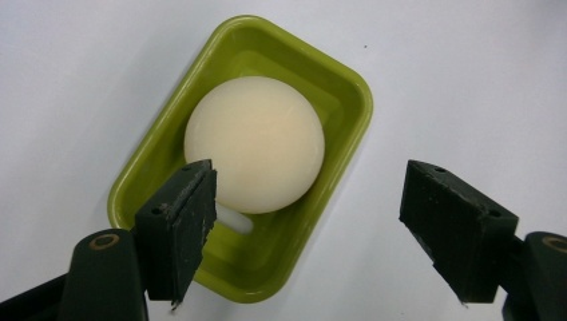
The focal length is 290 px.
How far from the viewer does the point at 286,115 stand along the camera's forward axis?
0.133 meters

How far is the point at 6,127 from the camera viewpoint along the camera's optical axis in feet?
0.537

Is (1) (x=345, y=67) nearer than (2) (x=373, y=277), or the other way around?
(1) (x=345, y=67)

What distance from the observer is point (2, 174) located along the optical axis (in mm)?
161

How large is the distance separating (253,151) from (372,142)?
90 millimetres

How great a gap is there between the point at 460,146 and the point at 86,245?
0.683 ft

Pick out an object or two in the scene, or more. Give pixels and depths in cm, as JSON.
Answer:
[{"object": "tray", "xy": [334, 100], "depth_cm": 16.8}]

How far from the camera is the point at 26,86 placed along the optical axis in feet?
0.549

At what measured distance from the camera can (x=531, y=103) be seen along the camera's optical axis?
202 mm

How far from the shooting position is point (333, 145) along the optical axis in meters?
0.156

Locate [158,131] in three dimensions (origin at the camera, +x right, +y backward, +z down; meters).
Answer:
(-0.060, -0.139, -0.014)

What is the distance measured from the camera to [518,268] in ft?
0.212

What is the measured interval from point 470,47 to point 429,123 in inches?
2.61

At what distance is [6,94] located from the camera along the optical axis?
0.166 meters

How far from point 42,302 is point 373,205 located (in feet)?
0.528

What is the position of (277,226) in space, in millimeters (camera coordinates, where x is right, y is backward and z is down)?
(-3, -159, 36)

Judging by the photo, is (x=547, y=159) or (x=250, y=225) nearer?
(x=250, y=225)

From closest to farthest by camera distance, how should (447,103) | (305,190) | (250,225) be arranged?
(305,190) → (250,225) → (447,103)
